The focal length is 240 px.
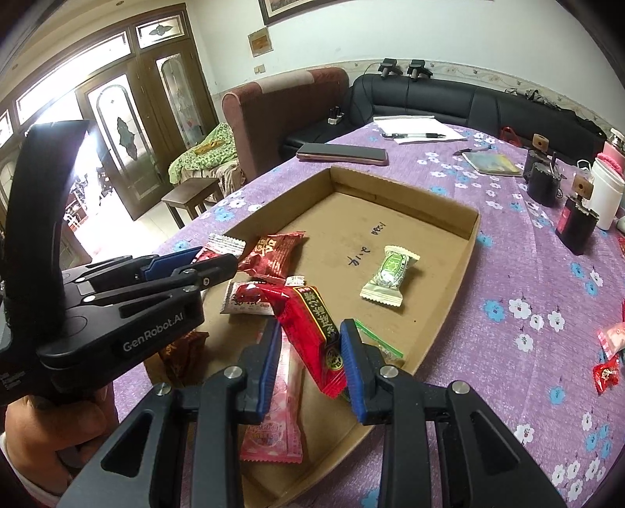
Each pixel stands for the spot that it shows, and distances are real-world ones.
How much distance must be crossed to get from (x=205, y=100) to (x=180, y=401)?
3.53 m

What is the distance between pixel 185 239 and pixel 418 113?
4.642ft

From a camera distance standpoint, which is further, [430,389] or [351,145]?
[351,145]

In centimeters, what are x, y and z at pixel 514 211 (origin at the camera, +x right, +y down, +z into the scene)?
(27.8, -7.0, 23.5)

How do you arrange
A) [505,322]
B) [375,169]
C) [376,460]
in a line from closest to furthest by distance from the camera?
[376,460], [505,322], [375,169]

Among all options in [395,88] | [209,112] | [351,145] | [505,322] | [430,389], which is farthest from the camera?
[209,112]

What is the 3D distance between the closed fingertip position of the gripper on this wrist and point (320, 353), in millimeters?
26

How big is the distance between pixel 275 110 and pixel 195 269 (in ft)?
4.45

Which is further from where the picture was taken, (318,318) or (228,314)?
(228,314)

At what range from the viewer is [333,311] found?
192 millimetres

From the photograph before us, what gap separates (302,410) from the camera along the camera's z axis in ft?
0.46

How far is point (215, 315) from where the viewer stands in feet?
0.68

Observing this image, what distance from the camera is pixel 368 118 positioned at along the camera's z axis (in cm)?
131.5

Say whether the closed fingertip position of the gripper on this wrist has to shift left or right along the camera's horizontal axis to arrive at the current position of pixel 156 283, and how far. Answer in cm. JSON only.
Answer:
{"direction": "left", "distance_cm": 7.9}

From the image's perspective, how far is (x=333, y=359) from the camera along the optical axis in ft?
0.36

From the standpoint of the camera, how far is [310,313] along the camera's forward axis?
0.363ft

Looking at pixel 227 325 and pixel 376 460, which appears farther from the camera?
pixel 227 325

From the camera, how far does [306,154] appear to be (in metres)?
0.39

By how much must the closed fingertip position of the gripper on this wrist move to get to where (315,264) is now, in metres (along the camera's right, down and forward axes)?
(0.003, -0.035, 0.102)

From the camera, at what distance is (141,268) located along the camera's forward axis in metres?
0.14

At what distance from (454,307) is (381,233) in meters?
0.11

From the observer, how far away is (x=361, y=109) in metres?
1.31

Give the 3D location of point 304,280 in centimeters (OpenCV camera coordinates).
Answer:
(-0.6, 1.6, 21.9)

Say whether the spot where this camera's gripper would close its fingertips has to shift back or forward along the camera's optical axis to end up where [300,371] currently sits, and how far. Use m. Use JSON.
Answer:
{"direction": "forward", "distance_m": 0.024}

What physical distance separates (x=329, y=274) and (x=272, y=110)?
1294 millimetres

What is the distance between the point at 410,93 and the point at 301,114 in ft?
2.27

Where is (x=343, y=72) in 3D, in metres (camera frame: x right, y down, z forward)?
(0.244, -1.446, 1.392)
